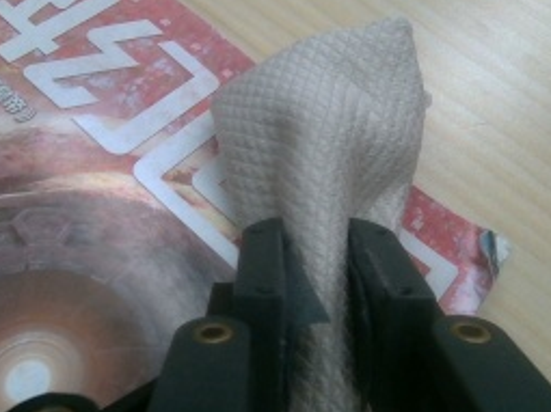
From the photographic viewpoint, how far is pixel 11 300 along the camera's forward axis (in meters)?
0.10

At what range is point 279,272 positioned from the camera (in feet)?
0.24

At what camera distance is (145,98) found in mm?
133

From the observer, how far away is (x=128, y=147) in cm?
12.4

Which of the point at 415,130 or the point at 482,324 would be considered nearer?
the point at 482,324

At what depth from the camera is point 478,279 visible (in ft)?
0.40

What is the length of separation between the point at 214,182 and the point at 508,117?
111mm

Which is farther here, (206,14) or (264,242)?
(206,14)

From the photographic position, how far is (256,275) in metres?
0.07

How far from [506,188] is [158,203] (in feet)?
0.36

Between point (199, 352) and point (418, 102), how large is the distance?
7.6 cm

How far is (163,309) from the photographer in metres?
0.11

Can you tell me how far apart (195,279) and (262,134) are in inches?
1.51

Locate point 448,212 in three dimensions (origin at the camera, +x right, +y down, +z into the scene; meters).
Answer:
(0.048, 0.002, 0.132)

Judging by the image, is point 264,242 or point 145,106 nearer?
point 264,242

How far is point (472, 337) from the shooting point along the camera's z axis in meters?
0.07

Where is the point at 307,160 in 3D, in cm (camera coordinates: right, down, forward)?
(0.6, -0.9, 9.0)
